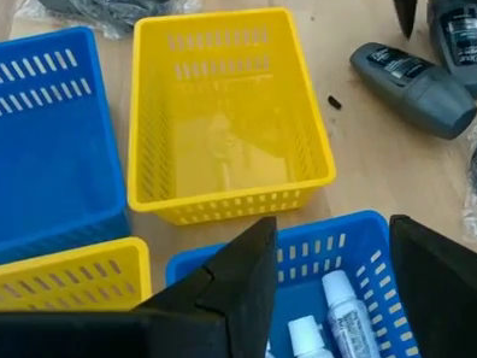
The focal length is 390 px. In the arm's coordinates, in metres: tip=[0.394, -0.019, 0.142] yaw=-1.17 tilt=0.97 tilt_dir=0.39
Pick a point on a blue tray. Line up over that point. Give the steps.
Blue tray: pixel (380, 262)
Where the gripper would land: (311, 331)
Offset right in the picture ≈ 0.035 m
Offset up in the picture ≈ 0.030 m
Picture right, in the arm's axes = (cos(yaw), sin(yaw)) = (cos(-1.17), sin(-1.17)) = (0.390, -0.921)
Picture up, in the arm's axes = (-sin(yaw), cos(yaw)) = (0.921, 0.390)
Move = offset right × picture right + offset up × picture up = 0.035 × (0.390, -0.921) + 0.030 × (0.921, 0.390) = (0.041, -0.021) m
Target = tip + move = (0.394, -0.019) + (0.041, -0.021) = (0.435, -0.040) m
Length of the move = √(0.041² + (-0.021)²) = 0.046 m
Lined up before the move (within 0.02 m)? 0.046 ≥ 0.02, so no
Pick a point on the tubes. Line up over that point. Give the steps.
Tubes: pixel (340, 330)
Where the gripper would land: (311, 331)
Offset right in the picture ≈ 0.016 m
Offset up in the picture ≈ 0.001 m
Picture right, in the arm's axes = (cos(yaw), sin(yaw)) = (cos(-1.17), sin(-1.17)) = (0.390, -0.921)
Picture up, in the arm's axes = (-sin(yaw), cos(yaw)) = (0.921, 0.390)
Move = offset right × picture right + offset up × picture up = 0.016 × (0.390, -0.921) + 0.001 × (0.921, 0.390) = (0.007, -0.014) m
Target = tip + move = (0.394, -0.019) + (0.007, -0.014) = (0.401, -0.033) m
Length of the move = √(0.007² + (-0.014)²) = 0.016 m
Lined up before the move (within 0.02 m)? 0.016 < 0.02, so yes
